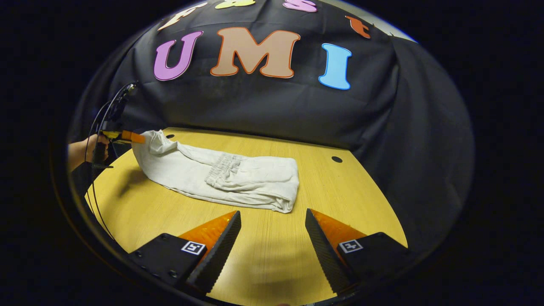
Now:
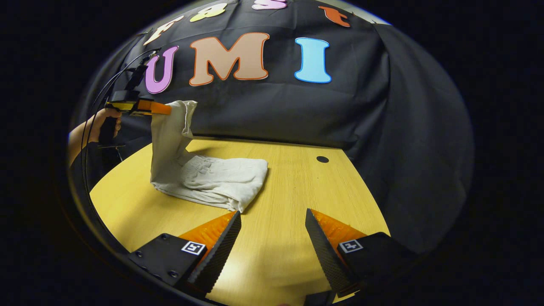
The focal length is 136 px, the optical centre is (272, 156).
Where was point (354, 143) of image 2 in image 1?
[360, 146]
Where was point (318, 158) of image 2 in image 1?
[332, 158]
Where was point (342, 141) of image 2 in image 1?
[351, 143]
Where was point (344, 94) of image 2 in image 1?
[358, 102]
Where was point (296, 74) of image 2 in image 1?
[320, 78]
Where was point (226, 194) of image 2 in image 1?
[275, 195]
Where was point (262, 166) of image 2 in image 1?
[294, 165]
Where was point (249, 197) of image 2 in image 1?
[294, 196]
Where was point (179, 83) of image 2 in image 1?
[196, 71]
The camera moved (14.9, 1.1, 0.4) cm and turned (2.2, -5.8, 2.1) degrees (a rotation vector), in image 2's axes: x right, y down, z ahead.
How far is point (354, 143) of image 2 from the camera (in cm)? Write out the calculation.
Match in image 1: (360, 146)
Lens distortion: too large to triangulate
Depth by eye ≈ 60.6 cm
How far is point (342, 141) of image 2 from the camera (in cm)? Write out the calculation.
Match in image 1: (351, 143)
Lens distortion: too large to triangulate
Depth by eye ≈ 61.3 cm
